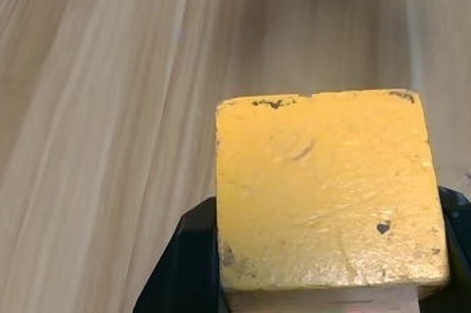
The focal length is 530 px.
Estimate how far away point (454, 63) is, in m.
0.30
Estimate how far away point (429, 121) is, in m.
0.28
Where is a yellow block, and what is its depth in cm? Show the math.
Position in the image: (331, 220)
Edges: (216, 209), (438, 197)
Apparent size = √((438 − 216)² + (209 − 197)²) = 222 px
Real size ≈ 4.3 cm
Distance = focal length × real size ÷ apparent size = 530 × 4.3 ÷ 222 = 10.3 cm
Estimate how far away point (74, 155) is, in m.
0.29
